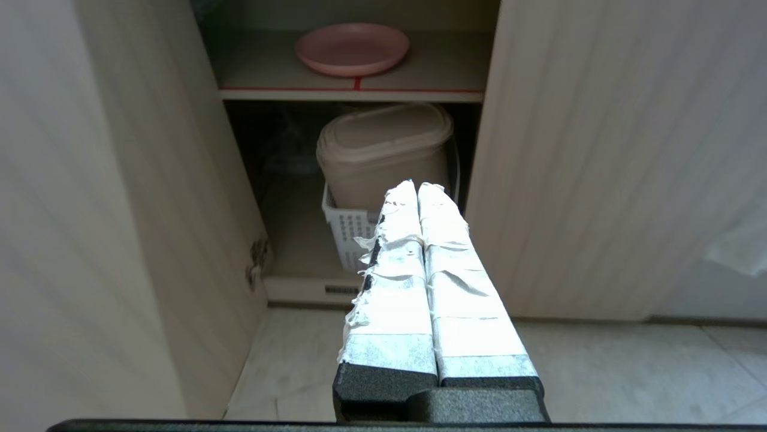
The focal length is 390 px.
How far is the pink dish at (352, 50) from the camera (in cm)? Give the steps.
Physical span ≈ 19.2 cm
Edges: (295, 50), (408, 50)
Span in pixels = 408 - 295 = 113 px
Distance = focal length * physical span / span in pixels = 390 * 19.2 / 113 = 66.3 cm
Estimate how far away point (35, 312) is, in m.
0.320
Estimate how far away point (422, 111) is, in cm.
68.9
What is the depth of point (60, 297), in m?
0.343
